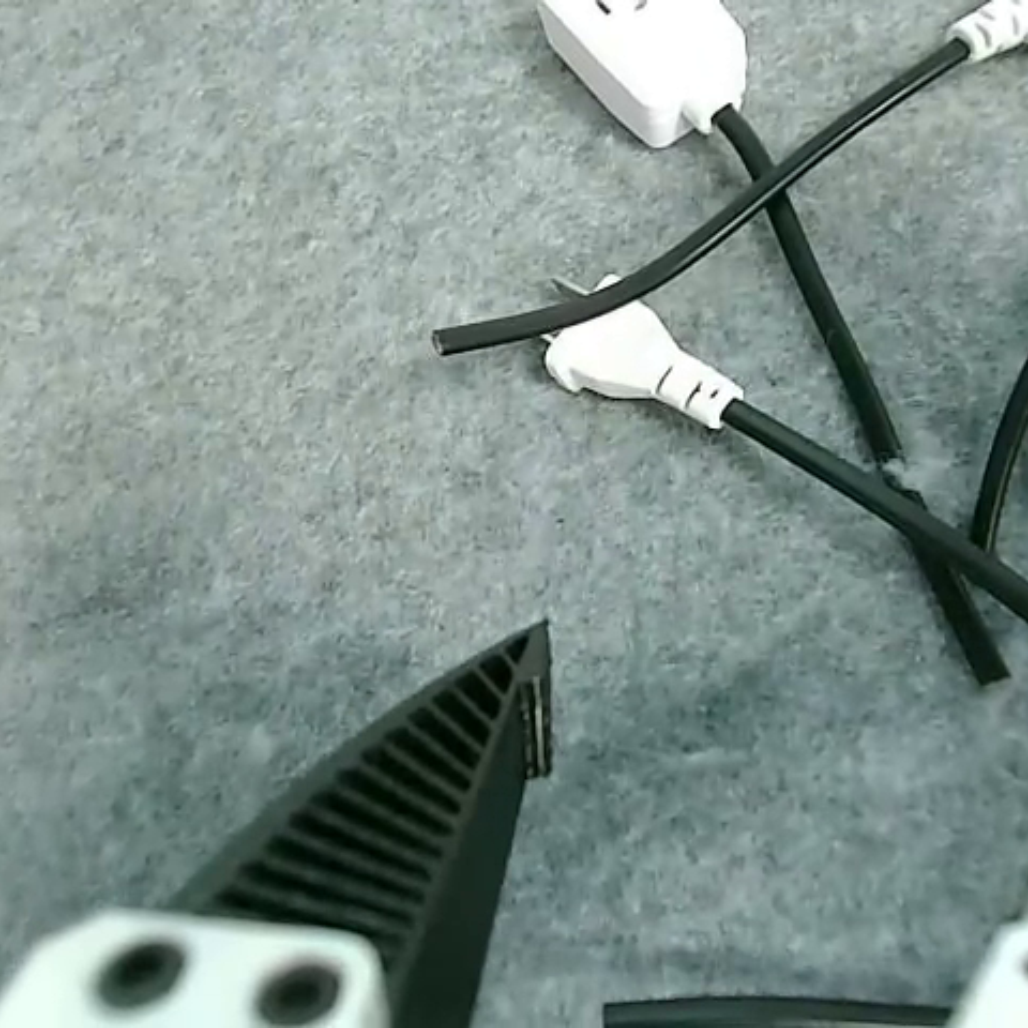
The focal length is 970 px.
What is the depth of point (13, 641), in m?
0.212
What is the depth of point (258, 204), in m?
0.244
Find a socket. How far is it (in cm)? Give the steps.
Position in the image: (652, 52)
Opposite edges: (575, 73), (746, 73)
Span in pixels = 746 - 575 = 171 px
True span ≈ 4.0 cm
Distance from the camera = focal length * true span / span in pixels = 970 * 4.0 / 171 = 22.7 cm
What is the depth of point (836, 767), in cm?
16.5
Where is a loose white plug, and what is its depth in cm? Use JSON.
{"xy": [641, 354], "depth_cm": 18.9}
